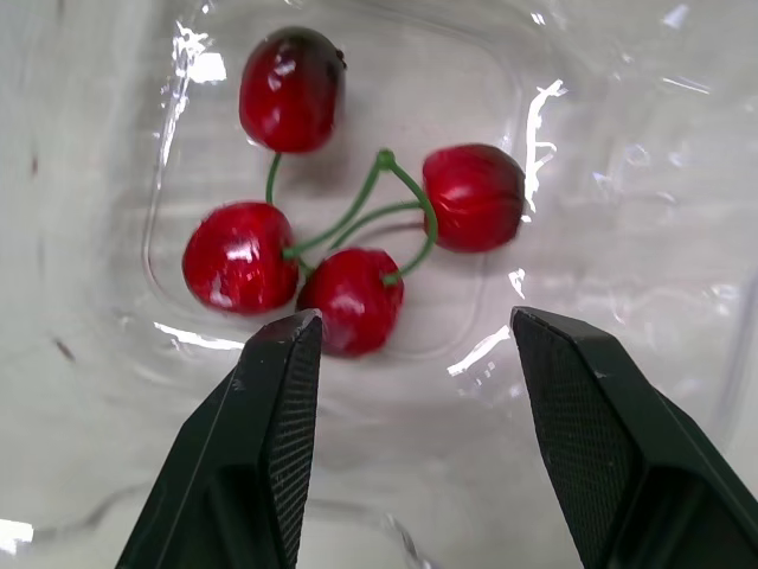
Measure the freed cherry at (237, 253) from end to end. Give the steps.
Actual size ~ 2.9 cm
Edge pixels: (230, 205), (247, 315)
Apparent size = sqrt((247 - 230)**2 + (315 - 205)**2) = 111 px
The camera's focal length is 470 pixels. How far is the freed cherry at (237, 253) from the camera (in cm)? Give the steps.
Depth = focal length * actual size / apparent size = 470 * 2.9 / 111 = 12.3 cm
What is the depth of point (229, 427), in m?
0.064
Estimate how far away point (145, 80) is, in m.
0.136
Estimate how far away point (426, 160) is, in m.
0.129
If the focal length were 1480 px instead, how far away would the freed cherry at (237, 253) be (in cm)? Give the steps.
Depth = focal length * actual size / apparent size = 1480 * 2.9 / 111 = 38.7 cm
